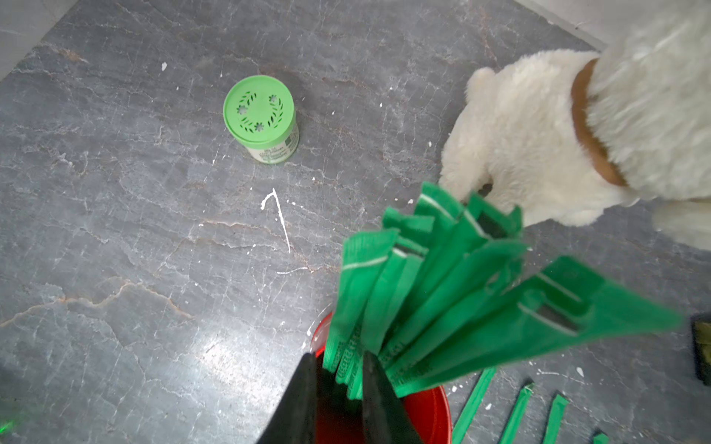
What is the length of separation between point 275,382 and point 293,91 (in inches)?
11.72

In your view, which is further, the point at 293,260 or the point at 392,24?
the point at 392,24

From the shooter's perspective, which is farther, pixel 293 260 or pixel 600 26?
pixel 600 26

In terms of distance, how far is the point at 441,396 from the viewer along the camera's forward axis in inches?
5.66

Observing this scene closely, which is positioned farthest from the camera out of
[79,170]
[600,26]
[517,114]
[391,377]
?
[600,26]

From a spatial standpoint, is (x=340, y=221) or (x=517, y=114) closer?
(x=517, y=114)

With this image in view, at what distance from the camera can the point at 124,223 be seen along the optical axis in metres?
0.27

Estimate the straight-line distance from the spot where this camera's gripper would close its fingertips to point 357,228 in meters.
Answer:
0.18

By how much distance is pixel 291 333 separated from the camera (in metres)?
0.25

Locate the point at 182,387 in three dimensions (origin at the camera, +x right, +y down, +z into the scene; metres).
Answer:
(-0.158, 0.152, 0.245)

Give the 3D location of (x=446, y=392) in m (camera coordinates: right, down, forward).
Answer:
(0.104, 0.158, 0.248)

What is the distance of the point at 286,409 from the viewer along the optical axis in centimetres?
6.6

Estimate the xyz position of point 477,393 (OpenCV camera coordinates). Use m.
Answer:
(0.134, 0.158, 0.246)

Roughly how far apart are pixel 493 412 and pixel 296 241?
25.5cm

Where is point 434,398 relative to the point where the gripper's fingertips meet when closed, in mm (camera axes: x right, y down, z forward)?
(52, 44, 48)

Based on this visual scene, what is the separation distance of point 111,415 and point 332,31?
454 mm

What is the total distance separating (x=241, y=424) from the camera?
241mm

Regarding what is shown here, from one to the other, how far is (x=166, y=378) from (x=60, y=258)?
0.544ft

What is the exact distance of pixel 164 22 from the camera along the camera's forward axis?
1.014 ft

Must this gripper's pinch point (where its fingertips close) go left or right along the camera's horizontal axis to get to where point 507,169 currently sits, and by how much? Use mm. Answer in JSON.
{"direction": "right", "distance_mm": 136}

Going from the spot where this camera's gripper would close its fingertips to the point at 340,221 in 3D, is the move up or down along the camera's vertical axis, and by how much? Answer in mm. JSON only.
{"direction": "up", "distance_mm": 51}

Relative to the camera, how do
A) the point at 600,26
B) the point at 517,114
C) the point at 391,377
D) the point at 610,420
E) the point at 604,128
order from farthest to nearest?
the point at 600,26 → the point at 610,420 → the point at 517,114 → the point at 604,128 → the point at 391,377

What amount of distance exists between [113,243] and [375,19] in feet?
1.27

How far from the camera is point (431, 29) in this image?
310 mm

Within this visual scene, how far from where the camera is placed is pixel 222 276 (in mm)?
262

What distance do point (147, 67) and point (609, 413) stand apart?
615mm

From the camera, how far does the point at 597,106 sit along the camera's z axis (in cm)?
14.9
